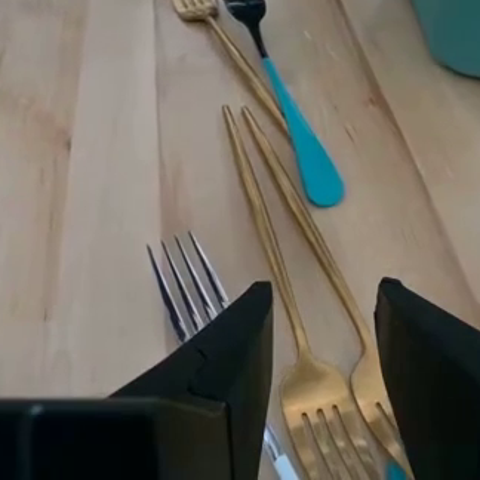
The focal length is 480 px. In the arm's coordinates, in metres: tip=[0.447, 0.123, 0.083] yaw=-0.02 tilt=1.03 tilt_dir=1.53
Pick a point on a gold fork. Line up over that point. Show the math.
Gold fork: pixel (319, 405)
Spot straight below the gripper: (301, 415)
Offset right in the picture ≈ 0.007 m
Offset up in the picture ≈ 0.004 m
Picture right, in the arm's axes = (cos(yaw), sin(yaw)) = (cos(-0.02), sin(-0.02)) = (1.000, -0.020)
Picture up, in the arm's axes = (-sin(yaw), cos(yaw)) = (0.020, 1.000)
Move = offset right * picture right + offset up * picture up = 0.007 * (1.000, -0.020) + 0.004 * (0.020, 1.000) = (0.007, 0.004) m
Goal = tip + move = (0.447, 0.123) + (0.007, 0.004) = (0.454, 0.127) m
Length of the move = sqrt(0.007^2 + 0.004^2) = 0.008 m
Lined up before moving (within 0.02 m)? 0.008 < 0.02, so yes
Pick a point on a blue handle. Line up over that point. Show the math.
Blue handle: pixel (322, 181)
Spot straight below the gripper: (301, 415)
Offset right in the picture ≈ 0.013 m
Offset up in the picture ≈ 0.116 m
Picture right, in the arm's axes = (cos(yaw), sin(yaw)) = (cos(-0.02), sin(-0.02)) = (1.000, -0.020)
Picture up, in the arm's axes = (-sin(yaw), cos(yaw)) = (0.020, 1.000)
Move = offset right * picture right + offset up * picture up = 0.013 * (1.000, -0.020) + 0.116 * (0.020, 1.000) = (0.015, 0.116) m
Goal = tip + move = (0.447, 0.123) + (0.015, 0.116) = (0.462, 0.239) m
Length of the move = sqrt(0.015^2 + 0.116^2) = 0.117 m
Lined up before moving (within 0.02 m)? 0.117 >= 0.02, so no
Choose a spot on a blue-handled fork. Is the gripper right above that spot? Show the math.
Blue-handled fork: pixel (246, 5)
Spot straight below the gripper: (301, 415)
Offset right in the picture ≈ -0.034 m
Offset up in the picture ≈ 0.252 m
Picture right, in the arm's axes = (cos(yaw), sin(yaw)) = (cos(-0.02), sin(-0.02)) = (1.000, -0.020)
Picture up, in the arm's axes = (-sin(yaw), cos(yaw)) = (0.020, 1.000)
Move = offset right * picture right + offset up * picture up = -0.034 * (1.000, -0.020) + 0.252 * (0.020, 1.000) = (-0.029, 0.253) m
Goal = tip + move = (0.447, 0.123) + (-0.029, 0.253) = (0.418, 0.376) m
Length of the move = sqrt((-0.029)^2 + 0.253^2) = 0.255 m
Lined up (within 0.02 m)? 0.255 >= 0.02, so no
